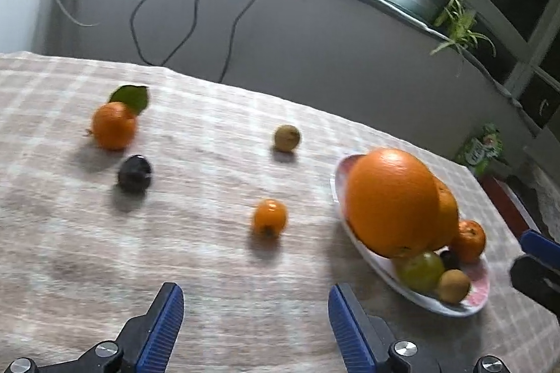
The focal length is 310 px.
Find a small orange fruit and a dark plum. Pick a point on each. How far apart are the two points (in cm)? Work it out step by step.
Small orange fruit: pixel (270, 218), depth ≈ 20.3 cm
Dark plum: pixel (135, 172), depth ≈ 19.2 cm
Offset across the image ≈ 9.4 cm
Depth offset = 20.3 - 19.2 = 1.1 cm
Straight-line distance = √(offset across the image² + depth offset²) = √(9.4² + 1.1²) = 9.5 cm
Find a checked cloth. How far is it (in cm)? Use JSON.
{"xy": [10, 252], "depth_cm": 13.4}
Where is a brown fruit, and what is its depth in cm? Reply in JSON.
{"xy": [288, 137], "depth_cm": 28.6}
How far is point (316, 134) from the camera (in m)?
0.351
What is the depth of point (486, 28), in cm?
120.9
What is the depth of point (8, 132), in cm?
19.0
